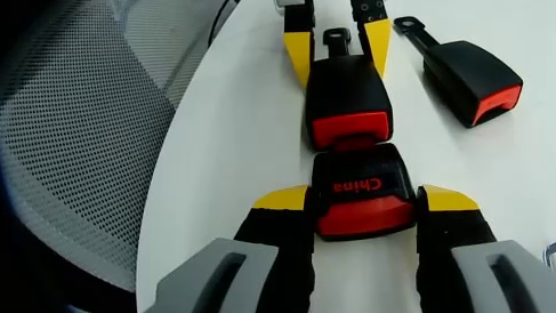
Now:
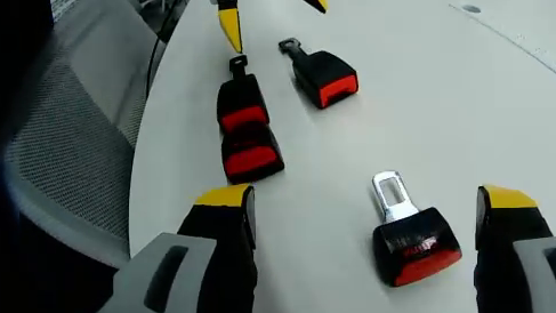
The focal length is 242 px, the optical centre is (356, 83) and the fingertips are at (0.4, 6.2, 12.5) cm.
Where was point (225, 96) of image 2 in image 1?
[320, 85]
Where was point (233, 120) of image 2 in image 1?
[336, 128]
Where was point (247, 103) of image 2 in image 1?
[361, 104]
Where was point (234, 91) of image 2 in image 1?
[336, 80]
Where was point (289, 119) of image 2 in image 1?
[420, 135]
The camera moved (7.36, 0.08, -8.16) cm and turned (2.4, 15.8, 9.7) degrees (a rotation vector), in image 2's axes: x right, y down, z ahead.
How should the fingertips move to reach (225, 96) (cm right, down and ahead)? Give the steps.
Same point in image 1: (320, 85)
Lens distortion: too large to triangulate
Depth by eye: about 22.4 cm
Right of the camera: about -13.5 cm
Down from the camera: about 1.4 cm
From the fingertips = (right, down, depth) - fingertips = (-13.5, 1.4, 22.4) - (0.4, 6.2, 12.5) = (-13.9, -4.8, 9.9) cm
Would the fingertips close on that exact spot? no
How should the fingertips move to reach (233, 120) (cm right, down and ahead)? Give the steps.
Same point in image 1: (336, 128)
Lens distortion: too large to triangulate
Depth by eye: about 20.6 cm
Right of the camera: about -11.6 cm
Down from the camera: about 3.5 cm
From the fingertips = (right, down, depth) - fingertips = (-11.6, 3.5, 20.6) - (0.4, 6.2, 12.5) = (-12.0, -2.7, 8.1) cm
Would the fingertips close on that exact spot? no
